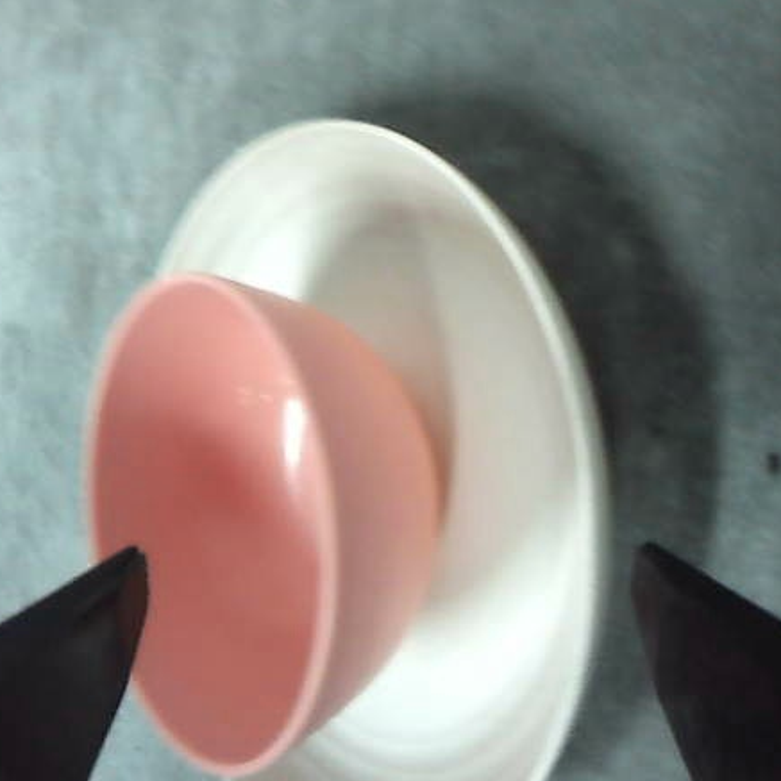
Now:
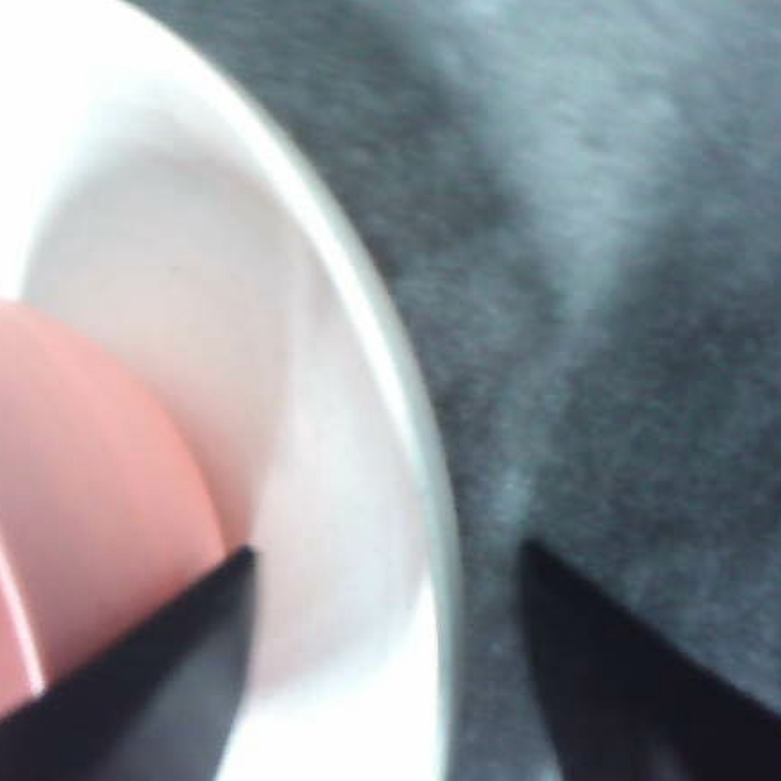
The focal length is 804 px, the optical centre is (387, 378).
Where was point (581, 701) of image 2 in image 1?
on the gripper
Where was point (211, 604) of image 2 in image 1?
on the gripper
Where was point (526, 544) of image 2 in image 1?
on the gripper
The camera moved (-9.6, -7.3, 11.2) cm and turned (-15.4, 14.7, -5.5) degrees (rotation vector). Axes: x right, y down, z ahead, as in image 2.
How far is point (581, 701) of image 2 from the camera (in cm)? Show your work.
Match in image 1: it moves with the camera, so can't triangulate
Depth ≈ 9.5 cm
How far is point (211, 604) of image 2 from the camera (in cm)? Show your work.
Match in image 1: it moves with the camera, so can't triangulate
Depth ≈ 10.1 cm
